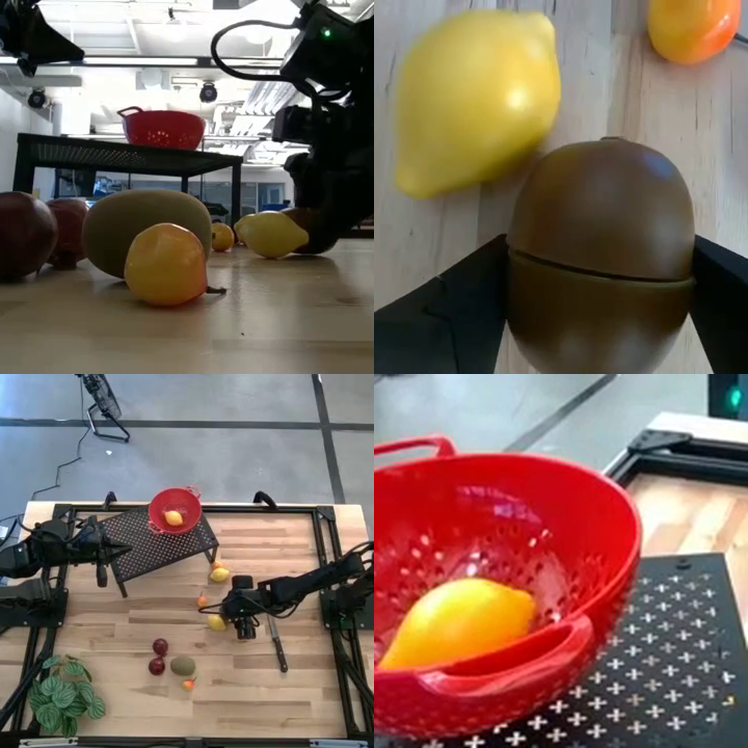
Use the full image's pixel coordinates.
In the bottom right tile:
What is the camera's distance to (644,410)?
3.39 m

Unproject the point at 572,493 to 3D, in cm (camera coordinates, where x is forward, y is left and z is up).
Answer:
(31.9, -0.7, 3.1)

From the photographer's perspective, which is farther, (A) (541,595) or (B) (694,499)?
(B) (694,499)

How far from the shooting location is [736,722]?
3.27 inches

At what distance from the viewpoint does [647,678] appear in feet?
0.97

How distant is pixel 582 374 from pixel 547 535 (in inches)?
147.22

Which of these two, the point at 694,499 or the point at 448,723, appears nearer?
the point at 448,723

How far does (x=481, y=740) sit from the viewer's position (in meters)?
0.28

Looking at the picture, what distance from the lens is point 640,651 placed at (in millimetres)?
312

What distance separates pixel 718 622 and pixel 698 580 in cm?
3.8

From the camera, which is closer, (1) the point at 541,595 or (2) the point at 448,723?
(2) the point at 448,723

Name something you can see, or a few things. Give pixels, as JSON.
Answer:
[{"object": "red mesh bowl", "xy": [428, 615]}]

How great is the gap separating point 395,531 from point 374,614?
0.04 meters

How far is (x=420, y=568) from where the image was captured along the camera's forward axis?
1.101 ft

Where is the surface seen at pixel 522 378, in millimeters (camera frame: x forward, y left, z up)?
(3941, 185, 999)

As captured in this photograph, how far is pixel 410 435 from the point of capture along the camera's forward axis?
3418 millimetres

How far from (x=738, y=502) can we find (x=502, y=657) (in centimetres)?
55.2

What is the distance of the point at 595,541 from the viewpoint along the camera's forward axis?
1.012 feet
